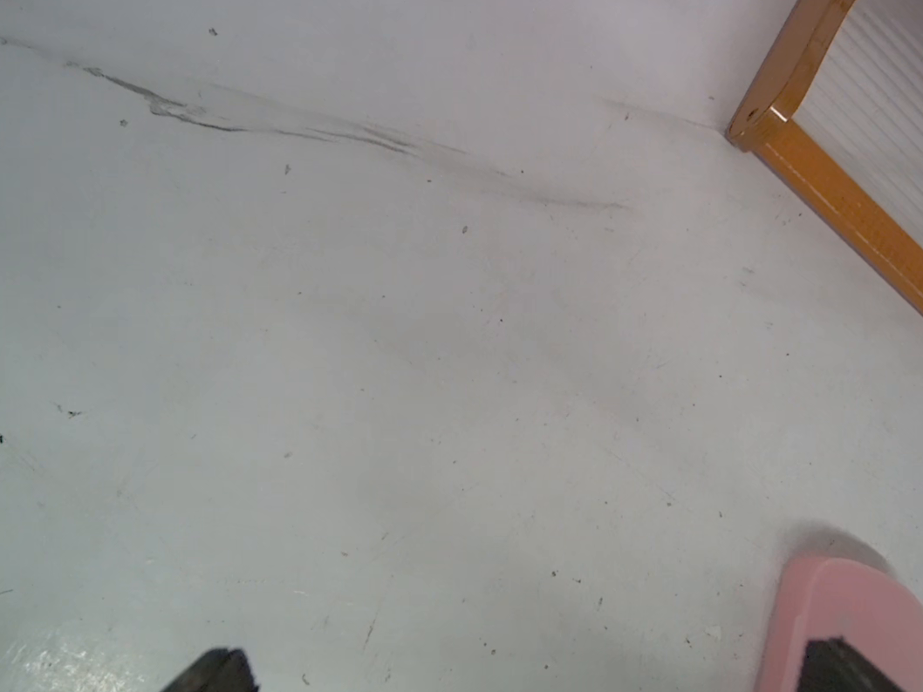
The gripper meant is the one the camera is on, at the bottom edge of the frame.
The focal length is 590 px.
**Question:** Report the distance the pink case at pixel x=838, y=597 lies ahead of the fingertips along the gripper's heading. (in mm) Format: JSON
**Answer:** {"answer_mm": 137}

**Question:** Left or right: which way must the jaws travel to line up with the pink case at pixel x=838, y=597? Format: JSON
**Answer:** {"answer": "right"}

